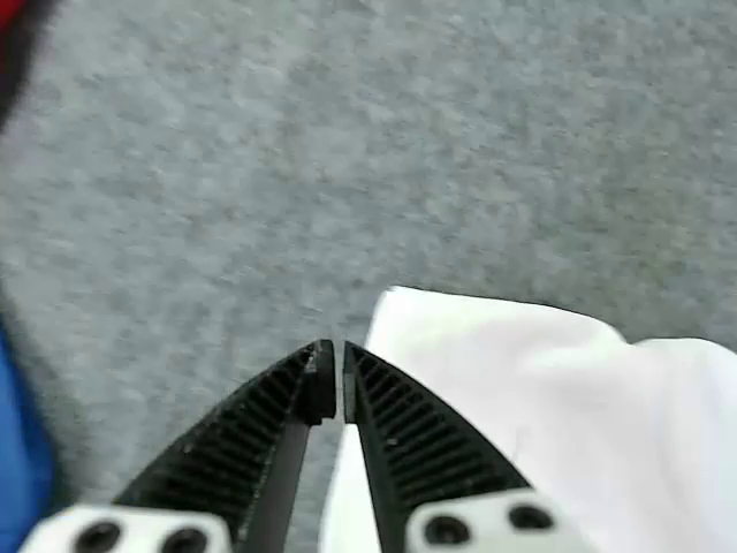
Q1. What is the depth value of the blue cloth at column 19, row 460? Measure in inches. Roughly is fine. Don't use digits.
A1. Seven inches

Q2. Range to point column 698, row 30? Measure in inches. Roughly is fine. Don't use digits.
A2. Eight inches

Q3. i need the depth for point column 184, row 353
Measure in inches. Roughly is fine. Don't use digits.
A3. Seven inches

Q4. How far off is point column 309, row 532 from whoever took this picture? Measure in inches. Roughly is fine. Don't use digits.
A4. Seven inches

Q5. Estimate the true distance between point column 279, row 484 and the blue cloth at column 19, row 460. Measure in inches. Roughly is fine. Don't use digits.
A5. Five inches

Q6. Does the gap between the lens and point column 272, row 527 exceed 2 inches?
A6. Yes

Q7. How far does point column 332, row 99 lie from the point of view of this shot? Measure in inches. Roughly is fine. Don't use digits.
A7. Eight inches

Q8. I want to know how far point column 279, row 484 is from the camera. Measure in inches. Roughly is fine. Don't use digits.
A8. Four inches

